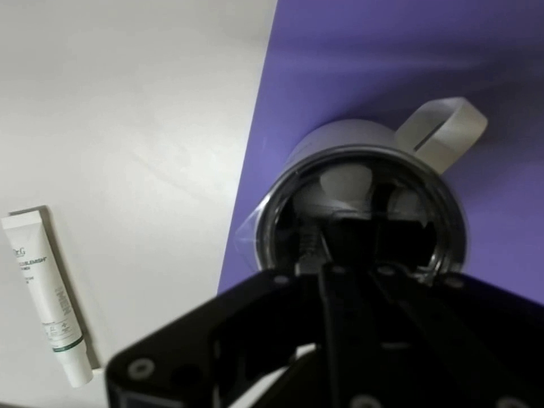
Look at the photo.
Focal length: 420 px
[request] What's the depth of the purple sheet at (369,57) in this frame? Reply in plain English.
[reply] Measured from the camera, the purple sheet is 237 millimeters away.
[request] Distance of the tube from the lens? Reply in plain English.
[reply] The tube appears at a camera distance of 302 millimeters.
[request] Along its longest axis, how long is the tube? Reply in plain English.
[reply] The true length of the tube, not its pixel size, is 141 millimeters.
